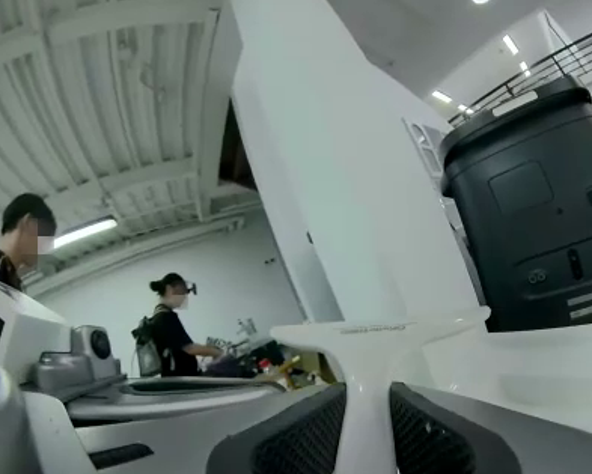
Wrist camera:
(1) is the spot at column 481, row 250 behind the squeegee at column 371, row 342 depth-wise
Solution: Yes
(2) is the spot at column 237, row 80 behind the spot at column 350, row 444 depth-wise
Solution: Yes
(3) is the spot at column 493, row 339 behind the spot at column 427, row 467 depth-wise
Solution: Yes
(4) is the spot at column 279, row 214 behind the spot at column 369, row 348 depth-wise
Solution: Yes
